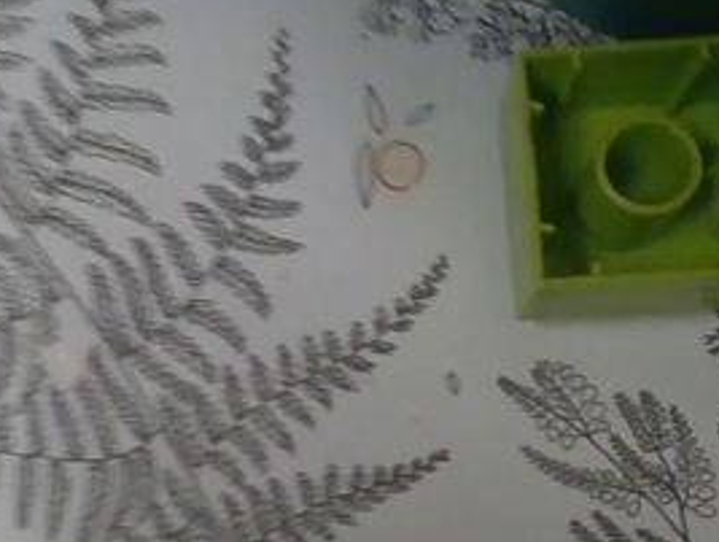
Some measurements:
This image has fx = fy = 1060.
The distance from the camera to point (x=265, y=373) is 15 centimetres.
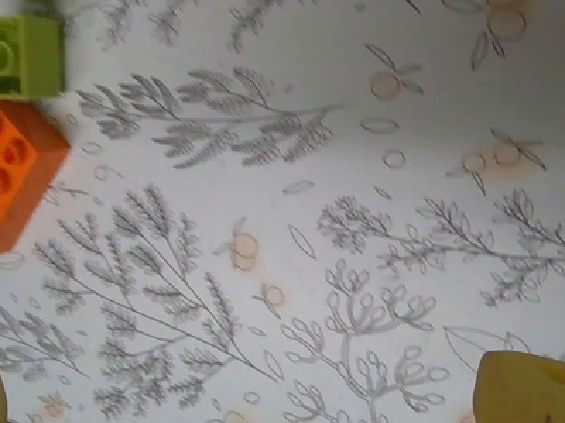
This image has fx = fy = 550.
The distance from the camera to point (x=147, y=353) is 22 centimetres.
